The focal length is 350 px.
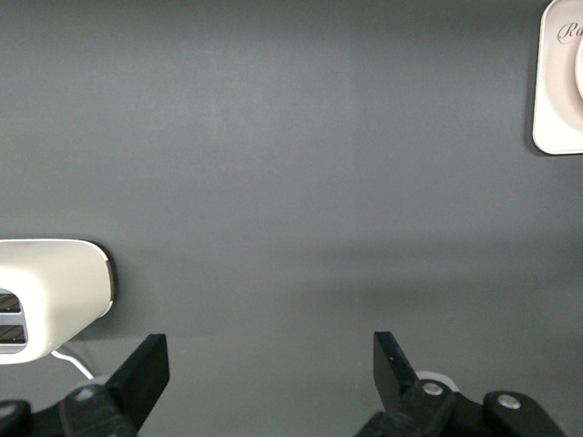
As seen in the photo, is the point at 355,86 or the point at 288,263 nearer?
the point at 355,86

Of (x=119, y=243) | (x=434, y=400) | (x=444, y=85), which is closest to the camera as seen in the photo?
(x=434, y=400)

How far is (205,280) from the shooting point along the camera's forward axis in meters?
0.59

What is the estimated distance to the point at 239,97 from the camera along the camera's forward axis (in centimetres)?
53.1

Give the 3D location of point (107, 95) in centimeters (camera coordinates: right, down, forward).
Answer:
(-28.5, -19.4, 53.4)

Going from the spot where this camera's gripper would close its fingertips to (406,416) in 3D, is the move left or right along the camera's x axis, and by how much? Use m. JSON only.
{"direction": "right", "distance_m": 0.039}

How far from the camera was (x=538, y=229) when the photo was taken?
55.7 centimetres

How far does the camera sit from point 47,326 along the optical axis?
439 mm

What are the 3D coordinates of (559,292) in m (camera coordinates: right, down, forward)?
(0.437, 0.116, 0.576)

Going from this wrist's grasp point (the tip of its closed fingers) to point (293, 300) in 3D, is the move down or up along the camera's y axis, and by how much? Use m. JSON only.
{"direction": "down", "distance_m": 0.069}

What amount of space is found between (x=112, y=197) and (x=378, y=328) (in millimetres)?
487

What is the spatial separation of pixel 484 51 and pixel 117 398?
23.69 inches

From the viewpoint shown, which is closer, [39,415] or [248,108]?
[39,415]

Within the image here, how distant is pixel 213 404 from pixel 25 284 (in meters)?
0.37

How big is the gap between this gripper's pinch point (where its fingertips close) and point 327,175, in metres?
0.41

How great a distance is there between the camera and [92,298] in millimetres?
522

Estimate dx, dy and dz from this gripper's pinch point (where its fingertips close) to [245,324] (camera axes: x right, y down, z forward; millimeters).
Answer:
(-73, 112, 435)

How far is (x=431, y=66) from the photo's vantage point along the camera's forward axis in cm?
51.5

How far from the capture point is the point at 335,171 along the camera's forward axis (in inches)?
21.57

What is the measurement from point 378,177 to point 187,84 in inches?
12.75

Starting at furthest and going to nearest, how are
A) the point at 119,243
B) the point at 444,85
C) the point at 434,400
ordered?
the point at 119,243 > the point at 444,85 > the point at 434,400

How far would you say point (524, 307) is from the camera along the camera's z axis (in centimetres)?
58.2

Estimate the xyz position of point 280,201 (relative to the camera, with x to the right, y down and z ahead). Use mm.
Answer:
(-23, -33, 559)

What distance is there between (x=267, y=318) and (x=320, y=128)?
12.66 inches

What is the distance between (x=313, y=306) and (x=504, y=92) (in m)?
0.44

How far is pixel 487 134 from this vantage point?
53.1cm

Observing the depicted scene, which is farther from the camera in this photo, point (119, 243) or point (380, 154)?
point (119, 243)
